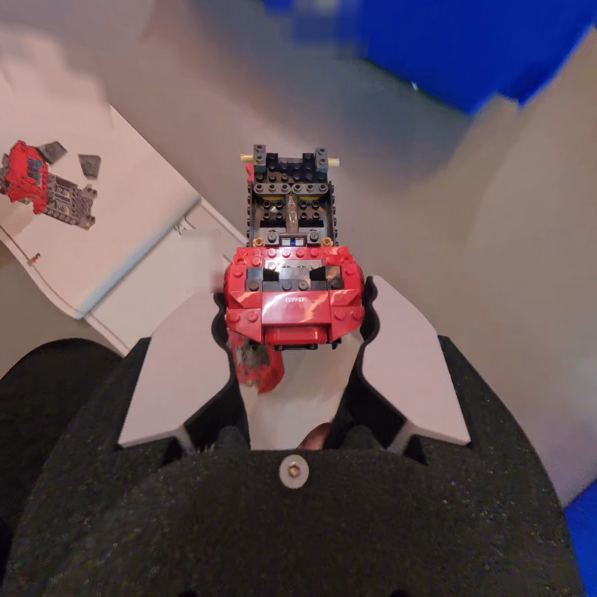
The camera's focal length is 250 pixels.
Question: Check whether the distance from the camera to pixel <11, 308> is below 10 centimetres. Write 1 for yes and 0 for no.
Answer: 0

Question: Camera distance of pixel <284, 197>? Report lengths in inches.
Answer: 6.3 inches.

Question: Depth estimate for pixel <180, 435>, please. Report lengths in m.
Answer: 0.060 metres.

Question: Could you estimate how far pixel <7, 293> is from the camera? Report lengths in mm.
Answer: 190 millimetres.

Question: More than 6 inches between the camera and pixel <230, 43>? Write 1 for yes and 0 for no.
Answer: 1

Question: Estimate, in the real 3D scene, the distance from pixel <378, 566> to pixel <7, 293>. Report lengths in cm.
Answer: 28.1 centimetres.

